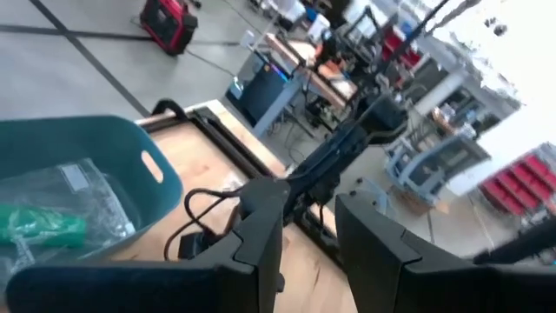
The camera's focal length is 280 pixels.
[request] what depth is the spot at pixel column 150, row 151 at
Roughly is fine. Tell me briefly.
[reply] 18 in or so.
[request] what depth is the green bandage @ column 43, row 228 at
Roughly is fine. Tell me briefly.
[reply] 14 in or so.
[request] what depth is the spot at pixel column 390, row 165 at
Roughly is fine. Tell me briefly.
[reply] 113 in or so.
[request] what depth is the spot at pixel column 250, row 87 at
Roughly is fine. Tell me briefly.
[reply] 103 in or so.
[request] what depth is the teal bin @ column 130, row 143 at
Roughly is fine. Tell me briefly.
[reply] 18 in or so.
[request] what depth is the spot at pixel column 222, row 26 at
Roughly is fine. Tell me briefly.
[reply] 157 in or so.
[request] camera distance: the spot at pixel column 339, row 147 less than the spot at pixel column 512, row 67? (yes/no)
[reply] yes
